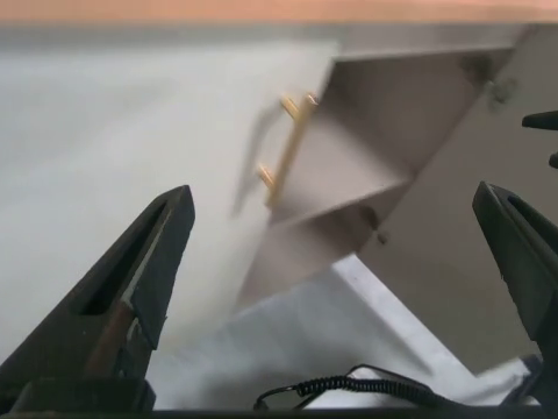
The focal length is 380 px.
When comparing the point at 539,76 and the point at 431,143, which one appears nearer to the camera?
the point at 539,76

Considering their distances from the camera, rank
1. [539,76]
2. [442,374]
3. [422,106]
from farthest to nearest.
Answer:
[442,374] → [422,106] → [539,76]

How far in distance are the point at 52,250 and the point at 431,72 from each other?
665 mm

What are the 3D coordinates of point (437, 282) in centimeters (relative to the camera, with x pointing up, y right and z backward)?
(-16.0, 35.0, -80.7)

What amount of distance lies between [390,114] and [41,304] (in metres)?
0.688

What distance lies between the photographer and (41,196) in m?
0.366

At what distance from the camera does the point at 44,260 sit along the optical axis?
43.4cm

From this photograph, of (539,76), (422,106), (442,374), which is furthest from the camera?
(442,374)

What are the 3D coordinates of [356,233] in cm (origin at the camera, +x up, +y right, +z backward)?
(-6.3, 20.5, -98.8)

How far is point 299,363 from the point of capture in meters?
0.875

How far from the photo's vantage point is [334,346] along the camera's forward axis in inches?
36.58

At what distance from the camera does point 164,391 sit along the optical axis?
755mm

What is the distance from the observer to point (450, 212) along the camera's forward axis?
731mm

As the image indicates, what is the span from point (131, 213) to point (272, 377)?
0.558 metres

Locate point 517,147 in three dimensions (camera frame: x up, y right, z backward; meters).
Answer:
(0.104, 0.399, -0.602)

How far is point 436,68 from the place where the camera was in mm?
682

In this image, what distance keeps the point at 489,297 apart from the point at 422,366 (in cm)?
36.3

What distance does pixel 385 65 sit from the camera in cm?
76.4

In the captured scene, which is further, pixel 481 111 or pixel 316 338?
pixel 316 338

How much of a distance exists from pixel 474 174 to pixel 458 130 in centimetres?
8.5

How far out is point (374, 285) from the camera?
1071 millimetres

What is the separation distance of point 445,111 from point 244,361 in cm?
66.6

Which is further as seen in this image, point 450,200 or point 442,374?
point 442,374
